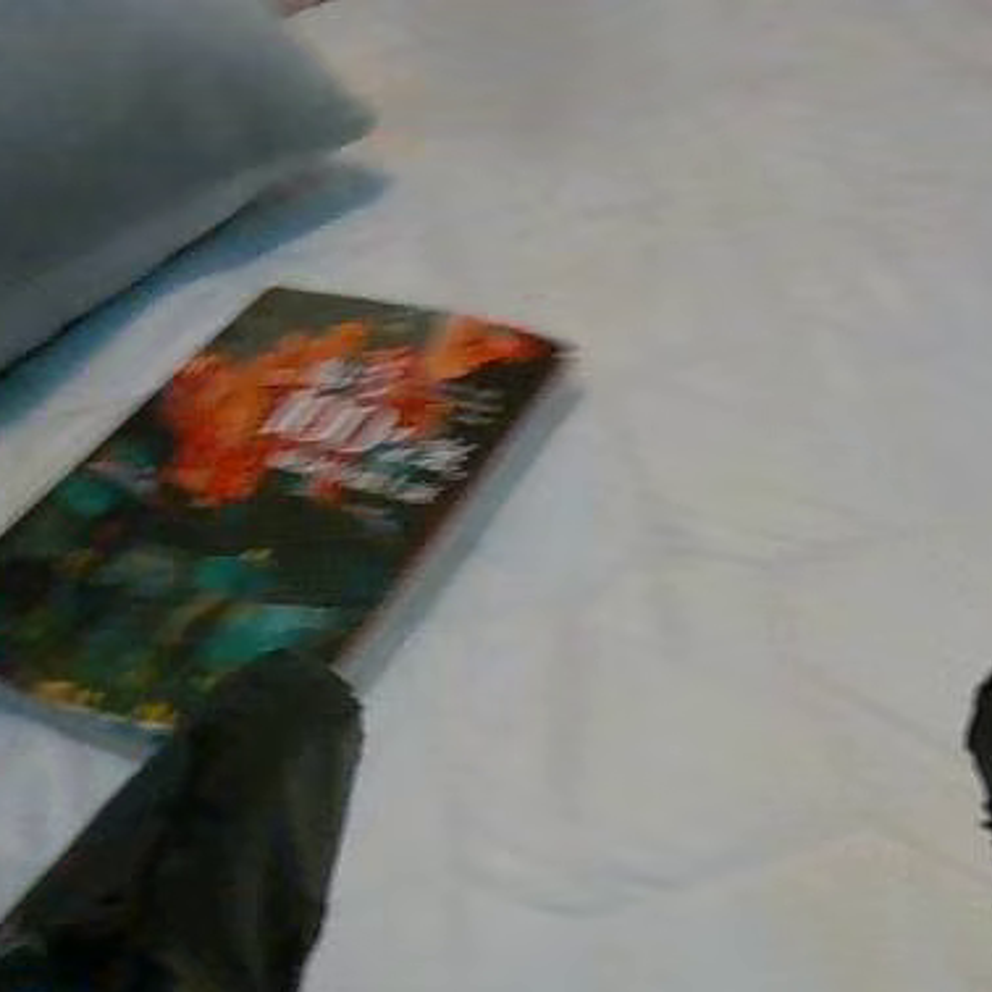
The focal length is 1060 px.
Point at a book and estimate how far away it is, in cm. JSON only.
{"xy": [237, 499], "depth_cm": 36.1}
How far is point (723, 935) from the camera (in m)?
0.274
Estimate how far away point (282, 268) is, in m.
0.469
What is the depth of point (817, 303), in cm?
44.3
